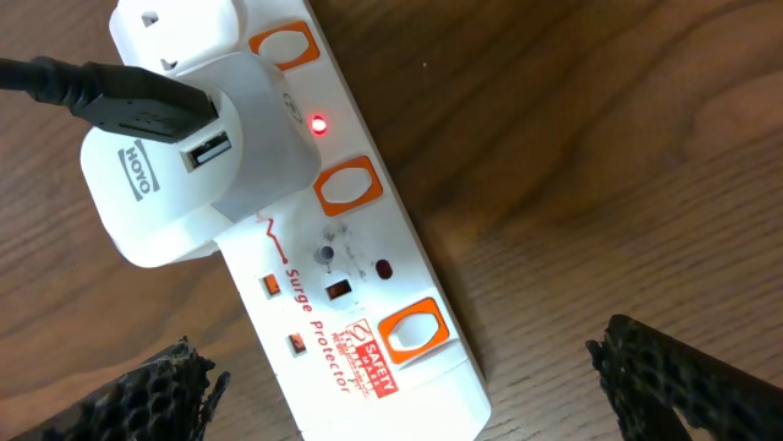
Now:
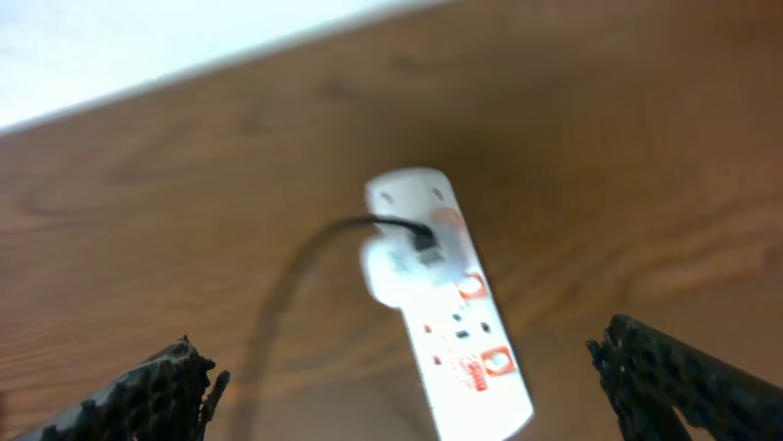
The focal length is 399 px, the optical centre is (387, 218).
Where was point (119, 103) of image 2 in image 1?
out of view
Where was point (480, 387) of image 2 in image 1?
[382, 390]
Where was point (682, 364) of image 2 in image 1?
on the gripper
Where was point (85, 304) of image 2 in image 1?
out of view
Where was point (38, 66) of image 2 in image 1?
out of view
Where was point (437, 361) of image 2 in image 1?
[297, 347]
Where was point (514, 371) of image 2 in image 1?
[450, 344]
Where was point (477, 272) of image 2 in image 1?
[362, 153]
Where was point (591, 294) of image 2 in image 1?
[605, 157]
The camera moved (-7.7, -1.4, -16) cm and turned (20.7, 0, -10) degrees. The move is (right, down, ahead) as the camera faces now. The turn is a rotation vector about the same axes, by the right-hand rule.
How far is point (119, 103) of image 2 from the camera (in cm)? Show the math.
Match in image 1: out of view, so can't triangulate
Depth: about 43.1 cm
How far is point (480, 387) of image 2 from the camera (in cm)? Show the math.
Match in image 1: (382, 390)
Lens distortion: small
Corrected for the turn = (382, 390) rotated by (-20.7, 0, 10) degrees = (328, 598)
Disparity in y = 598 - 387 = 211 px
Pixels from centre = 598 - 218 = 380 px
Depth = (focal length * move down - pixels from centre * move ahead) / disparity = (399 * (-1.4) - 380 * (-16)) / 211 = (-558.6 - (-6080)) / 211 = 5521.4 / 211 = 26.2 cm
